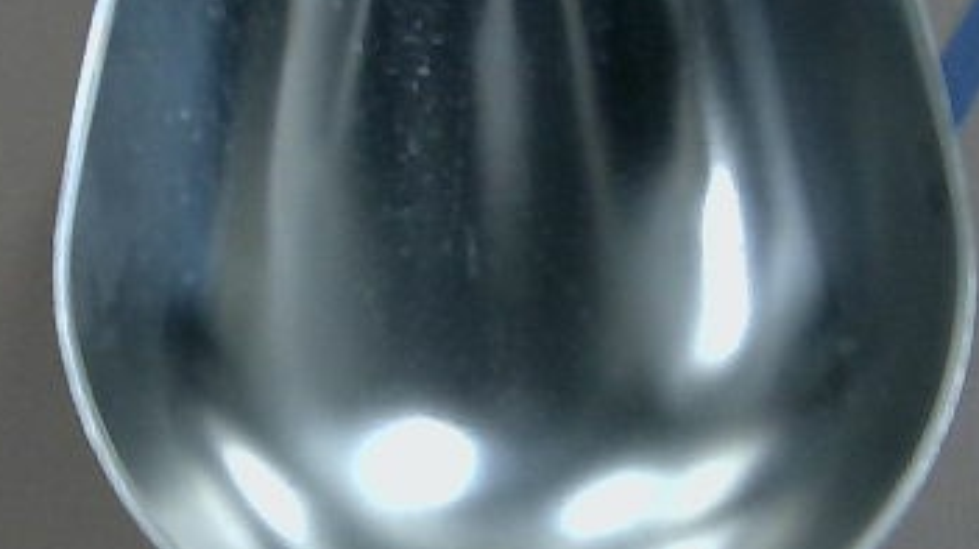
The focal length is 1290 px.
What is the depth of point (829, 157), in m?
0.141
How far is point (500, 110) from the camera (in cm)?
14.4
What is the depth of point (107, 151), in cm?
13.9
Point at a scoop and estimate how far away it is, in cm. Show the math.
Position in the image: (520, 257)
Edges: (82, 412), (949, 412)
Apparent size = 949 - 82 = 867 px
True size ≈ 8.8 cm
Distance from the camera = focal length × true size / apparent size = 1290 × 8.8 / 867 = 13.1 cm
